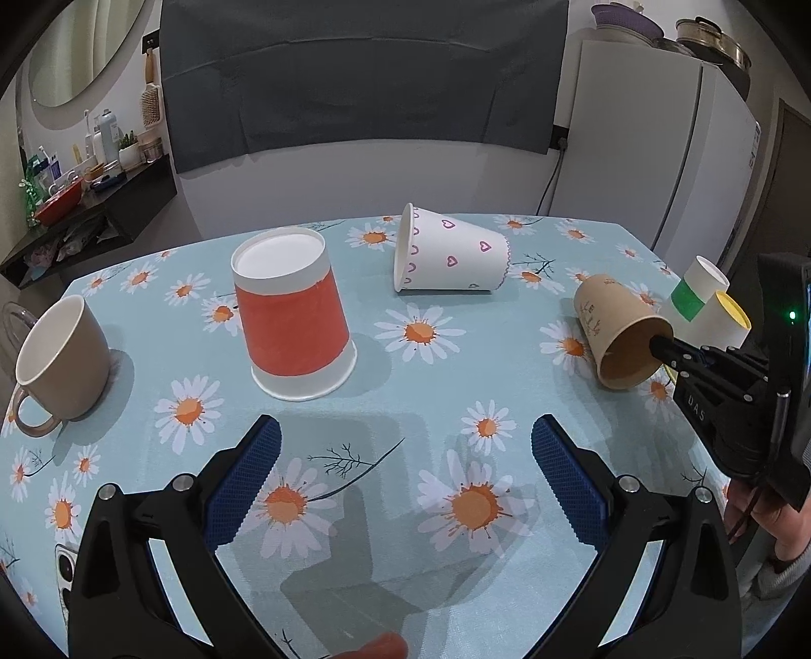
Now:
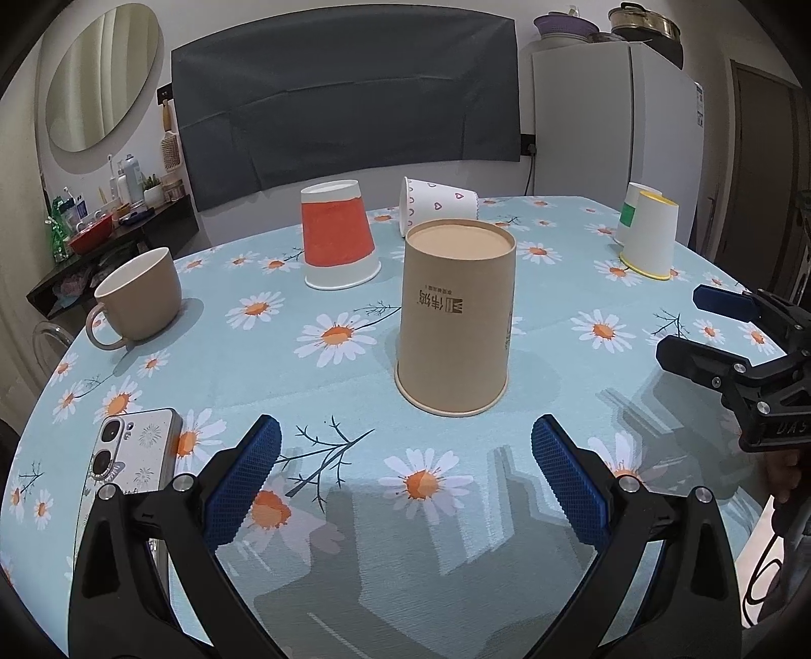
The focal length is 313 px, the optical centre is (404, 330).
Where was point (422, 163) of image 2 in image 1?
[436, 141]
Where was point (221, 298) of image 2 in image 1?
[153, 368]
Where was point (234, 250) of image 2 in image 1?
[187, 262]
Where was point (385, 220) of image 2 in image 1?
[377, 243]
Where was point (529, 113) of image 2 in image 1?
[567, 104]
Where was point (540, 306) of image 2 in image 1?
hidden
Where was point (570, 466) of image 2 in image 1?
on the gripper
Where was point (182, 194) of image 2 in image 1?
[160, 155]
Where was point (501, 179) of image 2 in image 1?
[523, 170]
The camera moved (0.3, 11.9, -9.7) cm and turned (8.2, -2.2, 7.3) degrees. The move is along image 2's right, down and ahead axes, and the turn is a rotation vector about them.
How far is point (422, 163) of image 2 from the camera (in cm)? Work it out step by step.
Match in image 1: (436, 141)
Lens distortion: too large to triangulate
Depth ≈ 93.8 cm
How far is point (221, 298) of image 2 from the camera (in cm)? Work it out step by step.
Match in image 1: (153, 368)
Lens distortion: too large to triangulate
Depth ≈ 29.1 cm
